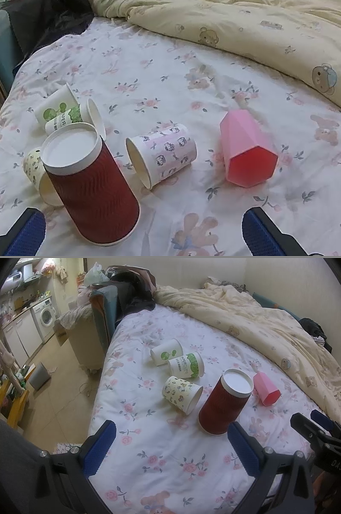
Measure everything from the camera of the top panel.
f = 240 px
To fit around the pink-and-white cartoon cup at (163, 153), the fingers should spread 5.7 centimetres.
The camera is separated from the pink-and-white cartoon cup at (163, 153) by 27.9 centimetres.
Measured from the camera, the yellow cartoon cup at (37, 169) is 28.9 centimetres away.
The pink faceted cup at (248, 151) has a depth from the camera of 25.3 centimetres.
